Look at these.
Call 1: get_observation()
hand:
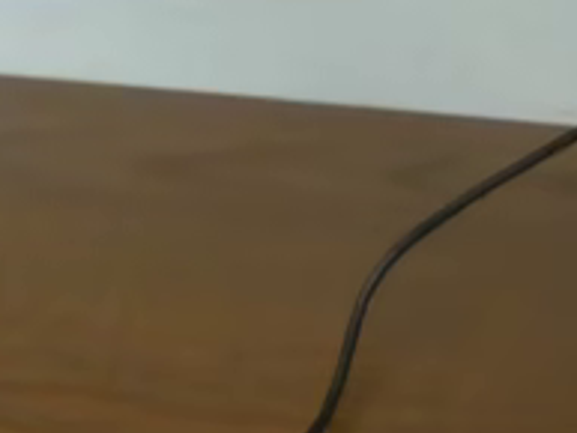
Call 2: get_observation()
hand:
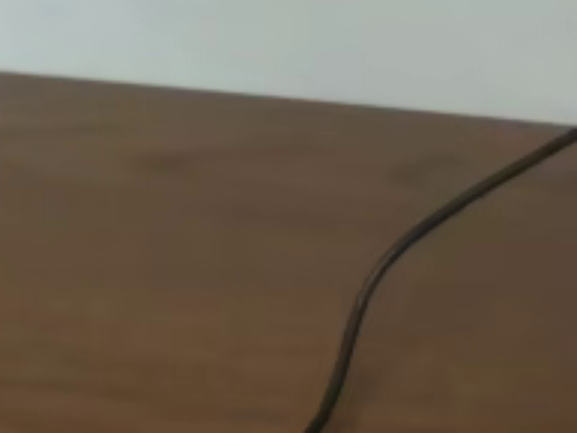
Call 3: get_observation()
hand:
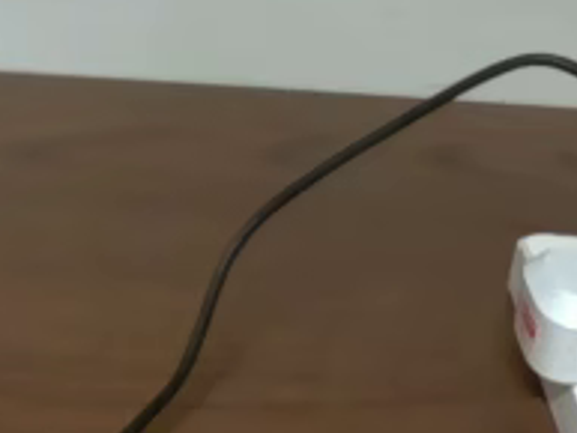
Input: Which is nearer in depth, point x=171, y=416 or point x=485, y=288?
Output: point x=171, y=416
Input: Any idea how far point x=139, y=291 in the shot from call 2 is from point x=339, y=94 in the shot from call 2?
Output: 0.241 m
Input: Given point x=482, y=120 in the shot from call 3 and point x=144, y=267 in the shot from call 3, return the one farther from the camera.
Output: point x=482, y=120 in the shot from call 3
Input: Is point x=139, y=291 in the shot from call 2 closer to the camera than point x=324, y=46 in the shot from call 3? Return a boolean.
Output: true
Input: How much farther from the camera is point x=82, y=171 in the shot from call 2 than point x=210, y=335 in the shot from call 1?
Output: 0.122 m
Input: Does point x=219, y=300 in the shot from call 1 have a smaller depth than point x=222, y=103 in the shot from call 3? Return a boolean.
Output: true
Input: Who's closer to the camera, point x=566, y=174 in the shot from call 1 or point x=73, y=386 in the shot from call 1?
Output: point x=73, y=386 in the shot from call 1
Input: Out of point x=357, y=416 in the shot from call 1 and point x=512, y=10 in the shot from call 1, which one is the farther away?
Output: point x=512, y=10 in the shot from call 1
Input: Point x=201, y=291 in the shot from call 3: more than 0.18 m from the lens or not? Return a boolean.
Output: true
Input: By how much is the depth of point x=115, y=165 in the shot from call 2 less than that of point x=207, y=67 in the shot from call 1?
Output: 0.086 m
